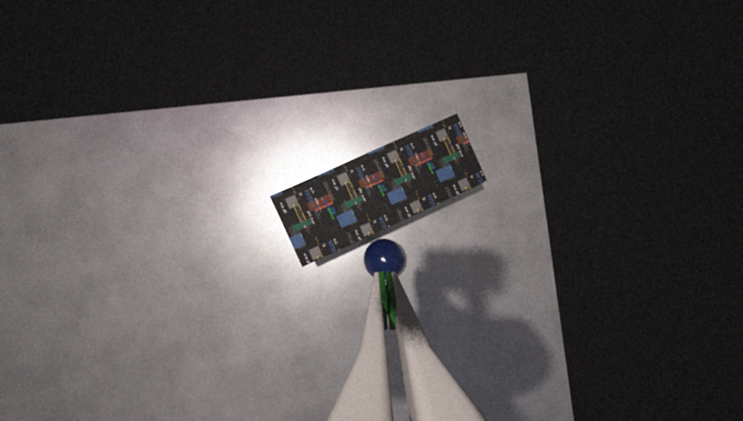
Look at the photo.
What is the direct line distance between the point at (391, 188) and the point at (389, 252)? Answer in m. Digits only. 0.08
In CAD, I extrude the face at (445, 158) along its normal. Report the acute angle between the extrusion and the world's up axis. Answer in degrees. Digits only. 0
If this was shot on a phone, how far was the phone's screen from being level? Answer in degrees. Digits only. 5
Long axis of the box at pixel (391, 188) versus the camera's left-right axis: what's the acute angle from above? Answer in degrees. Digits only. 25
